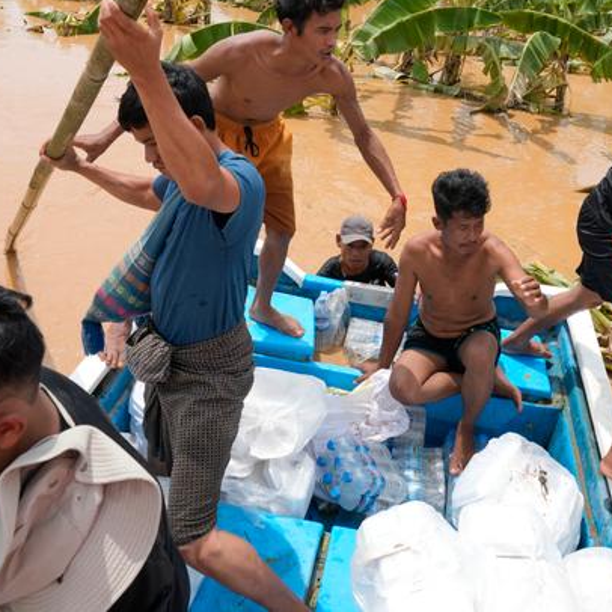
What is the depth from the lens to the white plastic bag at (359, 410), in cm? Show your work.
Opposite edges: (320, 427), (410, 427)
Actual size parallel to the image plane: about 35.9 cm
Size in pixels = 410 - 320 = 90 px
Focal length: about 750 px
Depth = focal length * actual size / size in pixels = 750 * 35.9 / 90 = 299.2 cm
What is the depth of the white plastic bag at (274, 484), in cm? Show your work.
Opposite edges: (222, 484), (313, 484)
Actual size parallel to the image plane: about 31.4 cm
Size in pixels = 313 - 222 = 91 px
Depth = focal length * actual size / size in pixels = 750 * 31.4 / 91 = 258.8 cm
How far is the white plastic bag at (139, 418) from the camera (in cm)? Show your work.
Opposite edges: (137, 380), (141, 454)
Actual size parallel to the image plane: about 27.7 cm
Size in pixels = sqrt((141 - 137)^2 + (454 - 380)^2) = 74 px
Depth = focal length * actual size / size in pixels = 750 * 27.7 / 74 = 280.7 cm
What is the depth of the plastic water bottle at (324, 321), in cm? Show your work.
Opposite edges: (322, 291), (324, 349)
Actual size parallel to the image plane: about 28.8 cm
Size in pixels = sqrt((324 - 322)^2 + (349 - 291)^2) = 58 px
Depth = focal length * actual size / size in pixels = 750 * 28.8 / 58 = 372.4 cm
